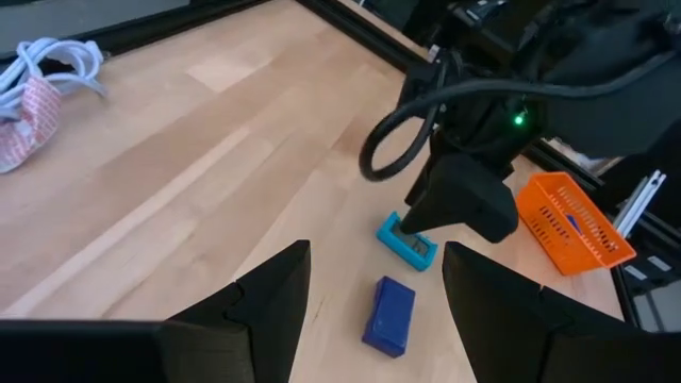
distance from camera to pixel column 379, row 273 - 342 millimeters.
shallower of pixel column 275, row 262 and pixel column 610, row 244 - Pixel column 275, row 262.
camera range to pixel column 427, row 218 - 298 millimeters.
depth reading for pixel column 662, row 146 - 596 millimeters.
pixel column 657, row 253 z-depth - 683 millimeters.
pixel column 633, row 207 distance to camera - 599 millimeters.
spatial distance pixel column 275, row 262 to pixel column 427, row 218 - 229 millimeters.
